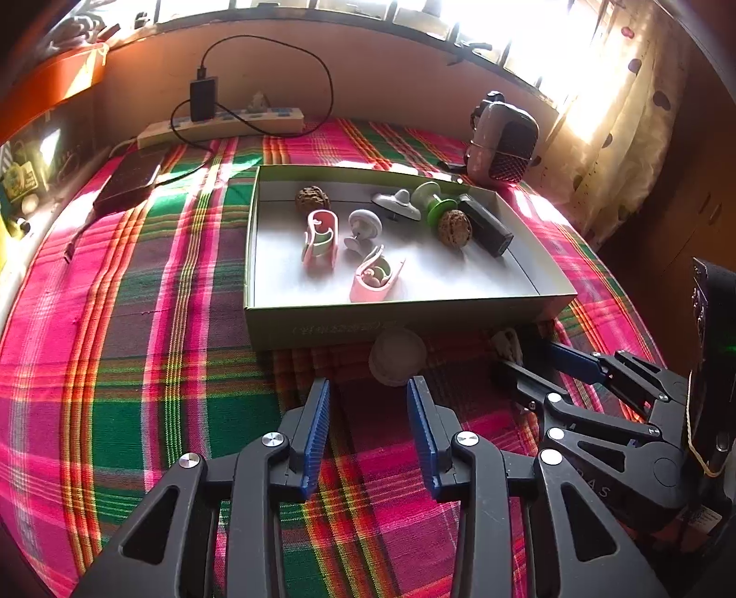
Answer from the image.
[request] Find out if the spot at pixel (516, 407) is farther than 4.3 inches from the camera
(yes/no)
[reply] Yes.
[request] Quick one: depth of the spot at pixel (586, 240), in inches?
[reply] 26.9 inches.
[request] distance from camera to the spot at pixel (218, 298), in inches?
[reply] 6.0 inches.
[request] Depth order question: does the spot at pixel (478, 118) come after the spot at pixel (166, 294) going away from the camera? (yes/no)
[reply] Yes.
